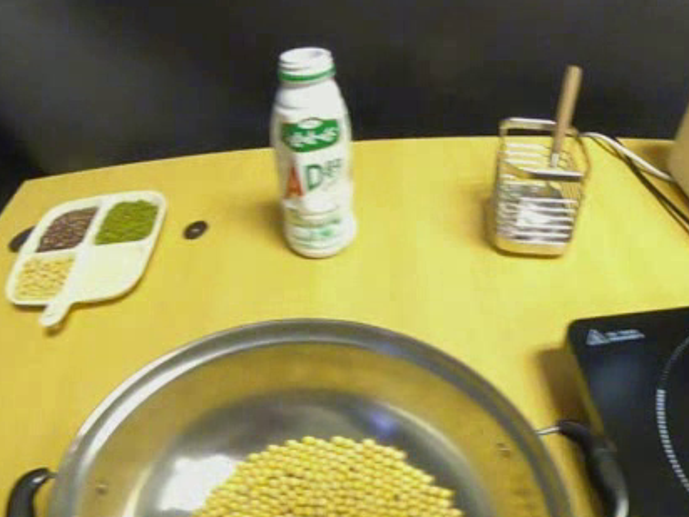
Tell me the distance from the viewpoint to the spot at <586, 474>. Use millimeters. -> 289 millimeters.
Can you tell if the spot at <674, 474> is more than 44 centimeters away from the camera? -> Nope.
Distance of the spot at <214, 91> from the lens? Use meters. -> 0.651 meters.
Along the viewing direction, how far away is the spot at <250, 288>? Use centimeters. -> 46.6 centimeters.
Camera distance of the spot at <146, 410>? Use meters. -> 0.304 meters.
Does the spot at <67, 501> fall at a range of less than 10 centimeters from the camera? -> Nope.
